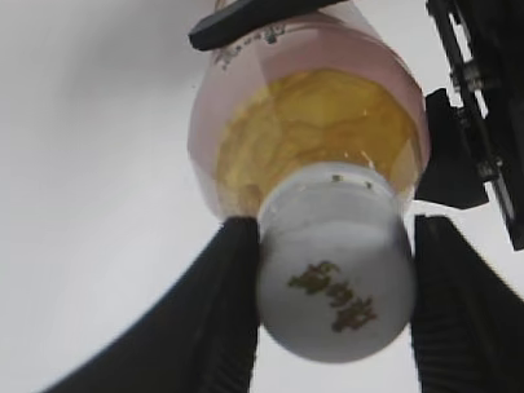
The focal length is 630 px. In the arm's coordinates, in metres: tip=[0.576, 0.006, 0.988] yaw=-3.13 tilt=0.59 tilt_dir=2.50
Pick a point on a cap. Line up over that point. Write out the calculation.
Cap: at (335, 269)
Going straight down, the gripper lands at: (338, 270)
Error right in the picture ≈ -0.005 m
Error up in the picture ≈ 0.013 m
Picture right, in the arm's axes = (cos(yaw), sin(yaw)) = (cos(-3.13), sin(-3.13)) = (-1.000, -0.012)
Picture up, in the arm's axes = (-sin(yaw), cos(yaw)) = (0.012, -1.000)
Move = error right · picture right + error up · picture up = -0.005 · (-1.000, -0.012) + 0.013 · (0.012, -1.000) = (0.005, -0.013) m
New position = tip + move = (0.576, 0.006) + (0.005, -0.013) = (0.581, -0.007) m
Distance to move = √(0.005² + (-0.013)²) = 0.014 m
Lined up already (within 0.02 m)? 0.014 < 0.02, so yes
